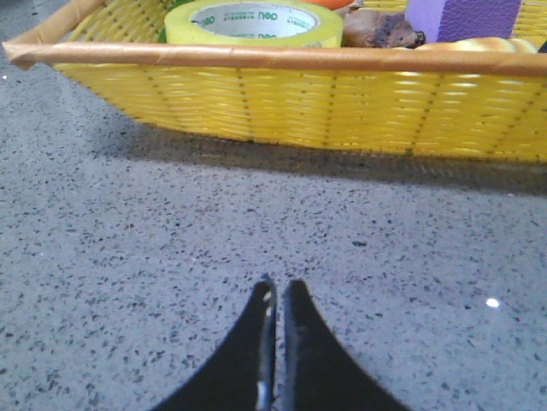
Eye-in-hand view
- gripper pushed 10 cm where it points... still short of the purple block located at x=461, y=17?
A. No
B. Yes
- B
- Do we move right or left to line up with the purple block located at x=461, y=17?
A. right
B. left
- A
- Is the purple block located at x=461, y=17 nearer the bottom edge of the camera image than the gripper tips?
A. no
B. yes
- A
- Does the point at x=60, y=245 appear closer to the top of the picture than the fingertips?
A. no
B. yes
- B
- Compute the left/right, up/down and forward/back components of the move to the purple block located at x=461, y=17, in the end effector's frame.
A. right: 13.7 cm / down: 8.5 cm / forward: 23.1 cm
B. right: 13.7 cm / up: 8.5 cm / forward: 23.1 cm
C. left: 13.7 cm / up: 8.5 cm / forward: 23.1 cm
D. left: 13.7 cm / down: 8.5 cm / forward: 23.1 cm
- B
